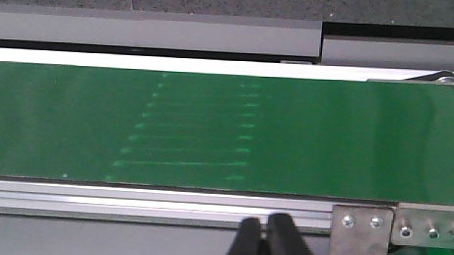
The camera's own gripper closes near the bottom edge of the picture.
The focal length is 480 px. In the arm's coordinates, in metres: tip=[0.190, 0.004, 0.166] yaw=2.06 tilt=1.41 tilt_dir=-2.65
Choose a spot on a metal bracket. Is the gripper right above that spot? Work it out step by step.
Metal bracket: pixel (438, 234)
Where the gripper would land: below the image
Offset right in the image ≈ 0.092 m
Offset up in the image ≈ 0.117 m
Image right, in the arm's axes = (cos(yaw), sin(yaw)) = (cos(2.06), sin(2.06)) = (-0.470, 0.883)
Image up, in the arm's axes = (-sin(yaw), cos(yaw)) = (-0.883, -0.470)
Move = offset right × image right + offset up × image up = 0.092 × (-0.470, 0.883) + 0.117 × (-0.883, -0.470) = (-0.147, 0.026) m
Target = tip + move = (0.190, 0.004) + (-0.147, 0.026) = (0.043, 0.030) m
Distance to move = √((-0.147)² + 0.026²) = 0.149 m
Lined up (within 0.02 m)? 0.149 ≥ 0.02, so no
